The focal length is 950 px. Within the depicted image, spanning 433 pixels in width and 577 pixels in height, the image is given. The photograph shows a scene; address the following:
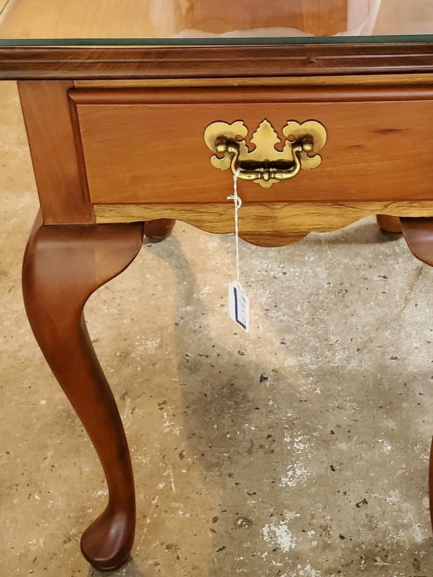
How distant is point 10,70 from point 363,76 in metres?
0.28

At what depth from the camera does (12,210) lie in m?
1.72

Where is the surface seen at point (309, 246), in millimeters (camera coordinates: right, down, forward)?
(156, -72, 1597)

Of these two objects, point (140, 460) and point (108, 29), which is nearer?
point (108, 29)

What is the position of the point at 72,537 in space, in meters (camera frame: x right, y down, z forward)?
(-0.17, 0.29, 1.18)

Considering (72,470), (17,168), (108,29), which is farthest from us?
(17,168)

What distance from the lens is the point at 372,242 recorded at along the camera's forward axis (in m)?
1.59

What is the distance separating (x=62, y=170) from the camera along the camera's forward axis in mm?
831

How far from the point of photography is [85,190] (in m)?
0.85

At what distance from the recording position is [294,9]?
30.3 inches

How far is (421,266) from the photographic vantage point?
1541 millimetres

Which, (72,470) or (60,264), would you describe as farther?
(72,470)

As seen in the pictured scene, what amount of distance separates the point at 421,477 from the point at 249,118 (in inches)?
24.2

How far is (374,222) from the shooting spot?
1.63 meters

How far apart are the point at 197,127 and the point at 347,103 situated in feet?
0.42

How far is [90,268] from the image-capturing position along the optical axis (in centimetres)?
89

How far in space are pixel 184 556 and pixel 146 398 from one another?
26 centimetres

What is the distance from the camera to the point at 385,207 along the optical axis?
844mm

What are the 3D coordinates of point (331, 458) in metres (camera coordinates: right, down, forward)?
(0.15, 0.21, 1.24)

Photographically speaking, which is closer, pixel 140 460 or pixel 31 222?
pixel 140 460

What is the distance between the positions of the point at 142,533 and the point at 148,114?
586 mm

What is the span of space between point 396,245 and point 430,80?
85 centimetres

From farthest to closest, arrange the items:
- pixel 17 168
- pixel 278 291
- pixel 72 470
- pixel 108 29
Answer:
pixel 17 168, pixel 278 291, pixel 72 470, pixel 108 29
